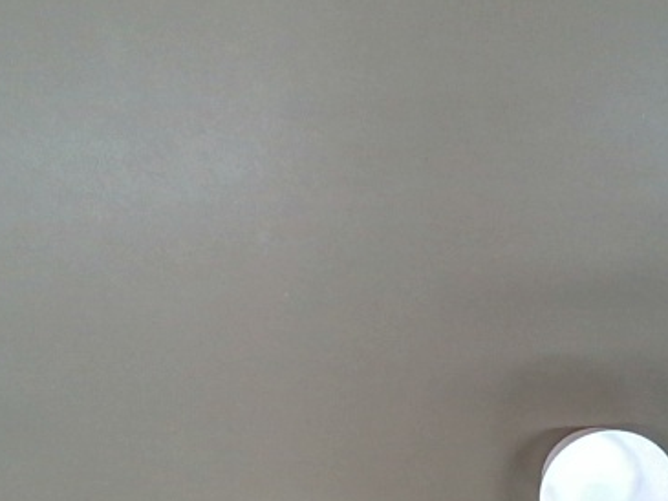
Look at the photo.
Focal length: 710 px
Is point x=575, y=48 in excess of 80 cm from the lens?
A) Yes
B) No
B) No
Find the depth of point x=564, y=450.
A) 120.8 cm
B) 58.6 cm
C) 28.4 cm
B) 58.6 cm
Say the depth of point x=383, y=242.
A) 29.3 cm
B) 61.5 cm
B) 61.5 cm
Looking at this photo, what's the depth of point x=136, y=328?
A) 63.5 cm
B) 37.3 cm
A) 63.5 cm
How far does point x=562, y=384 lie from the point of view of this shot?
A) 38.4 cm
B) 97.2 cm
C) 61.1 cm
C) 61.1 cm
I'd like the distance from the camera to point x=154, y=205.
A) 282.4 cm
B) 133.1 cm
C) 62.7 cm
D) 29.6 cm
C) 62.7 cm
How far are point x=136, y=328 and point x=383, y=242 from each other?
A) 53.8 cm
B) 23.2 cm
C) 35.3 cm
B) 23.2 cm
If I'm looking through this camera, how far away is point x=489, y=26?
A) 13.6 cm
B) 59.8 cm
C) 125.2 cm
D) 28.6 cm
B) 59.8 cm
